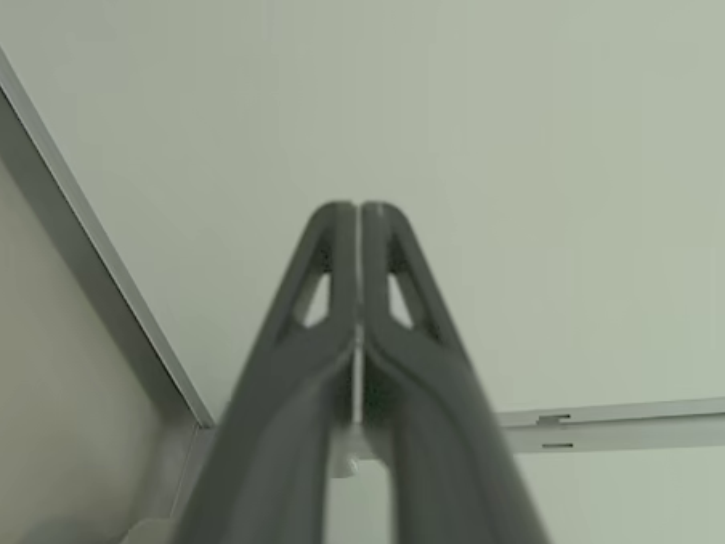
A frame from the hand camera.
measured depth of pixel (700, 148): 62.0 cm
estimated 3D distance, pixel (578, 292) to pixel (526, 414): 17.9 cm
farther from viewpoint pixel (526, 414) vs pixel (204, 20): Pixel (526, 414)
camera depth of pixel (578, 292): 74.1 cm
